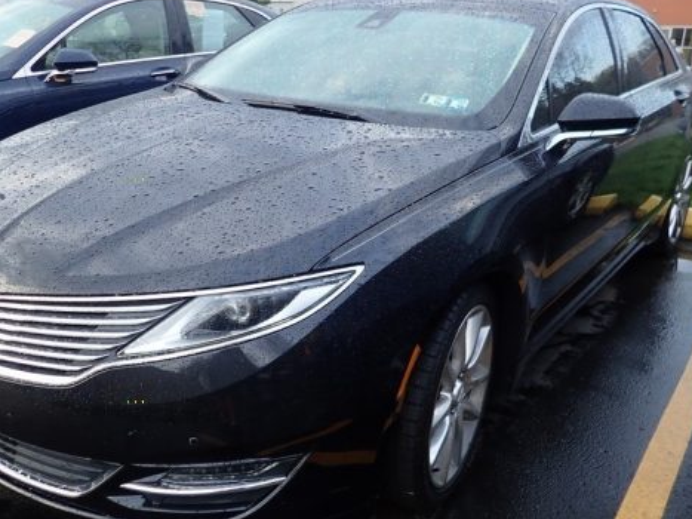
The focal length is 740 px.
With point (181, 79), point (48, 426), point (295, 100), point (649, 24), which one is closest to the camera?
point (48, 426)

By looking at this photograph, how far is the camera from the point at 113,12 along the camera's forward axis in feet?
16.4

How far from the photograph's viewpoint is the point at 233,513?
6.25 ft

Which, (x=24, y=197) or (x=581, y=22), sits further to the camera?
(x=581, y=22)

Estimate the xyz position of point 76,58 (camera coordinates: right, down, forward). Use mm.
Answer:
(-1624, -1209, 4367)

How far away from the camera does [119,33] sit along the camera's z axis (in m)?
5.06

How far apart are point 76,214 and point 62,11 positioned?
328cm

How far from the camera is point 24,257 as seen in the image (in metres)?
1.97

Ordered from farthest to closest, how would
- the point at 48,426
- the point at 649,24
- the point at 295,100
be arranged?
the point at 649,24
the point at 295,100
the point at 48,426

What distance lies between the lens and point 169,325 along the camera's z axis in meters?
1.83

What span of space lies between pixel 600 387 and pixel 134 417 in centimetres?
232

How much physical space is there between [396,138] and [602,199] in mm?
1239

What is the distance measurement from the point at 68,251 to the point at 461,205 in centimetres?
116

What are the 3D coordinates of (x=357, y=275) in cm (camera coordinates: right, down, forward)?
(3, 4, 196)

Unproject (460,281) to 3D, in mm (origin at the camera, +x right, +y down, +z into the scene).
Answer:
(335, 63, 2218)

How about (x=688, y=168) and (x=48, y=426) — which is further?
(x=688, y=168)

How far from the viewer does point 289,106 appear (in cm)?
297

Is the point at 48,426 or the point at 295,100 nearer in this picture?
the point at 48,426

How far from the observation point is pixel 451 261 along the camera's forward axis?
219 centimetres

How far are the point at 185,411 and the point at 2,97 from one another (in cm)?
322

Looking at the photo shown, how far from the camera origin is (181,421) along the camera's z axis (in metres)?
1.80

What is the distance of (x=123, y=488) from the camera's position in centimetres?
189

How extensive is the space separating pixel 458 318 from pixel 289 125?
1.00 meters
